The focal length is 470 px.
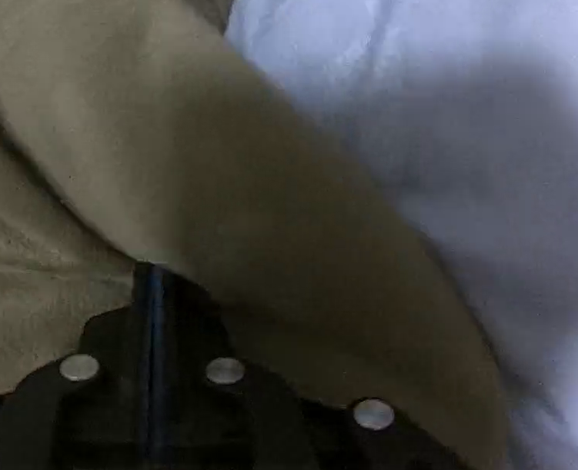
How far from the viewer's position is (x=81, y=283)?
4.52 inches

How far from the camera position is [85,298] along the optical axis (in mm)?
114

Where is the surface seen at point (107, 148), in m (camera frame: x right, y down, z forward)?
(-0.043, -0.020, 0.105)

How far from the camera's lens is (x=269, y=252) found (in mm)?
112

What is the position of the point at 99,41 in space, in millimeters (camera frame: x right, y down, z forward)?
(-44, -47, 100)

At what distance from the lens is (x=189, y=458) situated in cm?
7.4

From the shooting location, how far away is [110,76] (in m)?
0.102

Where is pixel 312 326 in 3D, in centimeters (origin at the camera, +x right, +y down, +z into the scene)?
(0.6, 2.3, 11.8)

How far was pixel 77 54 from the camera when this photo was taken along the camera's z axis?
0.327ft

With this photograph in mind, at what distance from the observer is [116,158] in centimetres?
10.5

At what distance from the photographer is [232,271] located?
0.113 metres

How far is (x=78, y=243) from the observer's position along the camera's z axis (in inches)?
4.45
